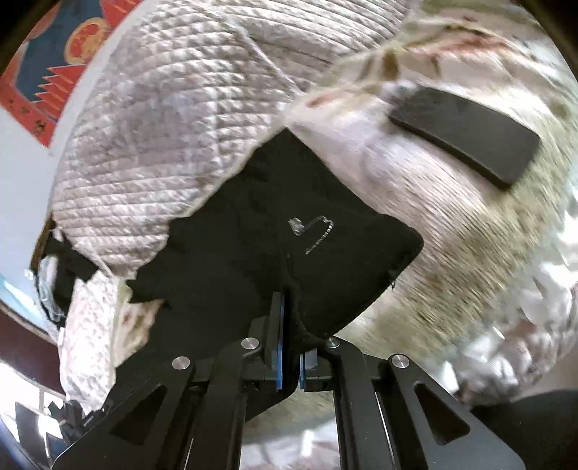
I want to know how far the quilted cover near column 173, row 109 is from the camera. Use a full sentence. Looking through the camera, the quilted cover near column 173, row 109 is about 376 millimetres away.
How much farther from the viewer is the surface at column 315, row 151 than the surface at column 369, row 130? Use a full sentence. From the camera, the surface at column 315, row 151 is more distant than the surface at column 369, row 130 by 62 millimetres.
Find the depth of the surface at column 288, row 141. Use a full sentence. The range from the camera to the surface at column 288, row 141 is 315 millimetres.
